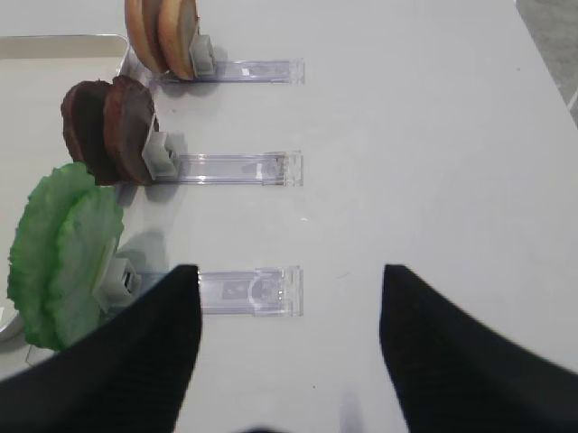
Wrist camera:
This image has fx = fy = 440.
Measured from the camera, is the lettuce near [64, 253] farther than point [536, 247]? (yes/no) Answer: No.
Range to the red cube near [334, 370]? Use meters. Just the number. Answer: Not visible.
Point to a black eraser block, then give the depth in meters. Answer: No black eraser block in view.
